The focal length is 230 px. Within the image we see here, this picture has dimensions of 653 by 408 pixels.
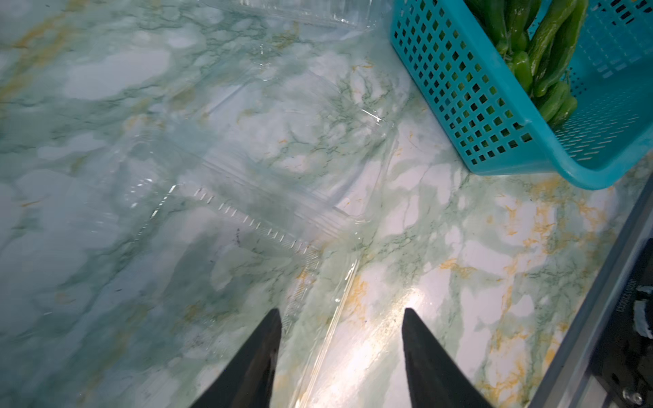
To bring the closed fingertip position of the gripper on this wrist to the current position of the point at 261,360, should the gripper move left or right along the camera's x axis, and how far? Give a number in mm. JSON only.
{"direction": "left", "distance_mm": 25}

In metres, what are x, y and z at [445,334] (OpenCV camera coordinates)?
(0.100, 0.124, 0.212)

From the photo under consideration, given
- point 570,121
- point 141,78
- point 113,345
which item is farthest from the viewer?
point 570,121

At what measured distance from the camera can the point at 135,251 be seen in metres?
0.176

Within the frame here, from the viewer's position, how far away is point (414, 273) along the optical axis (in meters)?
0.220

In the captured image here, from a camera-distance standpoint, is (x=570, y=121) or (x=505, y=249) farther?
(x=570, y=121)

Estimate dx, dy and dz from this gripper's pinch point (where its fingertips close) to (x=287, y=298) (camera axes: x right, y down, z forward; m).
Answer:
(-0.042, 0.033, 0.096)

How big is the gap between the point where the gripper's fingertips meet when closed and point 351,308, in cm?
11.5

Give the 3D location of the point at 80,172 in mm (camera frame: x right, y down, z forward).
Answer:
(-202, -13, 179)

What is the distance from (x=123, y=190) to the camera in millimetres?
183

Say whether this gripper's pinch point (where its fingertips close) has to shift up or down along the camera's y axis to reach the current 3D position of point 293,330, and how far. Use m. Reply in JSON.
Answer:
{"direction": "down", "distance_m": 0.056}

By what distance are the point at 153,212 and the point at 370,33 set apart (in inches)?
11.19

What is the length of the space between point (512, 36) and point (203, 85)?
29.5 centimetres

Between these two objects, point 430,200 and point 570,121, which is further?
point 570,121

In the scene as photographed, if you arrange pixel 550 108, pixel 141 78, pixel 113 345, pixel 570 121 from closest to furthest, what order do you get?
pixel 113 345, pixel 141 78, pixel 550 108, pixel 570 121

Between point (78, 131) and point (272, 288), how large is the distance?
198 millimetres

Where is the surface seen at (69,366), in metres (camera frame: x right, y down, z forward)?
(-0.180, 0.110, 0.154)

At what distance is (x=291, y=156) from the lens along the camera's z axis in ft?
0.720

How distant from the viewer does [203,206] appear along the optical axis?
0.193 metres

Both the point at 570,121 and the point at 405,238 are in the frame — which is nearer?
the point at 405,238

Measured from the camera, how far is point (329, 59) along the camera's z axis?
0.253 m

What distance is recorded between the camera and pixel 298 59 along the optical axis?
244 millimetres

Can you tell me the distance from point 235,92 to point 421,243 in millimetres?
229

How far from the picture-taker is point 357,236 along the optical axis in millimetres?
215

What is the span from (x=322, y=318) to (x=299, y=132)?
161 millimetres

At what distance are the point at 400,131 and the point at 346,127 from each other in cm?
6.0

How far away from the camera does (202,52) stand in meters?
0.223
